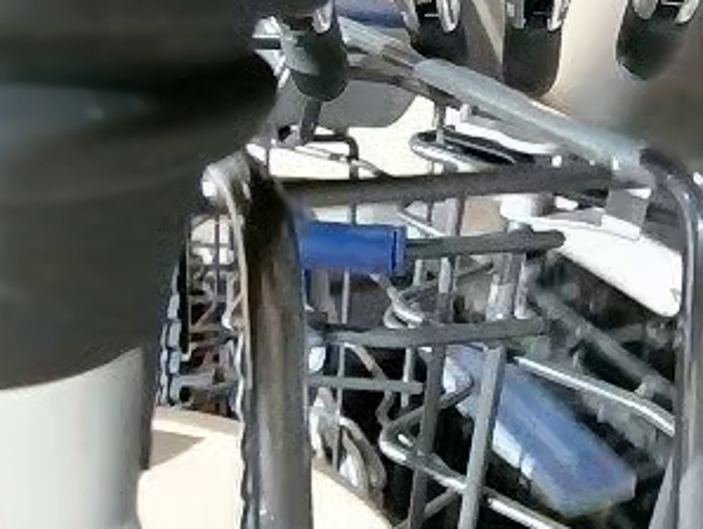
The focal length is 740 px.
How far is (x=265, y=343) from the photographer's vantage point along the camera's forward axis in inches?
4.33

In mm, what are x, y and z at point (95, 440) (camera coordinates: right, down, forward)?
(-27, 19, 82)

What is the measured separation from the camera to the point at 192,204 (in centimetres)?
7.4

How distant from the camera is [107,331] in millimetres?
76

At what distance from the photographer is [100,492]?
86mm

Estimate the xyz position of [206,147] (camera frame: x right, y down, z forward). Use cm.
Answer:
(-1.2, -1.0, 6.6)

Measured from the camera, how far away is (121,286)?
0.073 metres

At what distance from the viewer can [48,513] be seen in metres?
0.085

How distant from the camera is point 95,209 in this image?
6.5 cm

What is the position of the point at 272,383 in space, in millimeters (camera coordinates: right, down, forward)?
(-11, 17, 109)

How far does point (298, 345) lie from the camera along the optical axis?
4.37 inches

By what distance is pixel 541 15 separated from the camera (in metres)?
0.176
